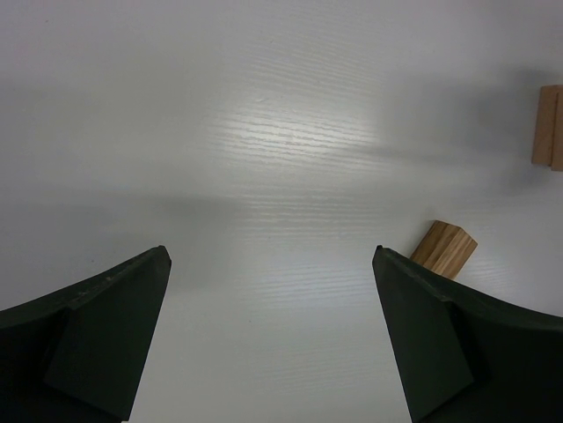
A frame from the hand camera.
From where this photo was taken, how far away is the surface at [172, 164]?
Options: 50.5 centimetres | 5.0 centimetres | 23.4 centimetres | 10.9 centimetres
23.4 centimetres
From where this photo was taken, how far away is the loose bar near [444, 248]?
Options: 14.4 centimetres | 29.9 centimetres
29.9 centimetres
From where this photo was taken, how far away is the surface at [165, 188]?
Options: 12.8 centimetres | 23.6 centimetres
23.6 centimetres
From where this photo was taken, how far away is the surface at [279, 143]?
Options: 14.3 centimetres | 25.6 centimetres
25.6 centimetres
From where this photo was taken, how far away is the surface at [522, 408]?
Options: 13.0 centimetres | 6.3 centimetres
6.3 centimetres
From where this photo was taken, how far away is the surface at [384, 80]?
Options: 58.5 centimetres | 27.5 centimetres
27.5 centimetres
Which one's nearer, the surface at [250, 390] or the surface at [101, 132]?
Options: the surface at [101, 132] | the surface at [250, 390]
the surface at [101, 132]
